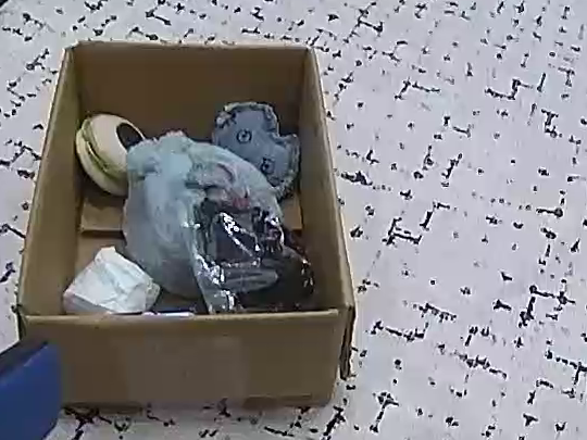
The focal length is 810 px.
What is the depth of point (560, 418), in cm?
44.4
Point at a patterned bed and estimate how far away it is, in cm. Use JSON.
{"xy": [501, 37], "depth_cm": 69.8}
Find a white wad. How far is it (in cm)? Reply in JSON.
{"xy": [110, 289], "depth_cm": 43.9}
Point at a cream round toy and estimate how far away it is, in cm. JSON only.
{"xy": [101, 146], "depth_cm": 49.0}
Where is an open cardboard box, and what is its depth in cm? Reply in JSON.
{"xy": [180, 363], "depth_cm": 38.3}
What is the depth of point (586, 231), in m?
0.542
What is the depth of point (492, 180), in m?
0.574
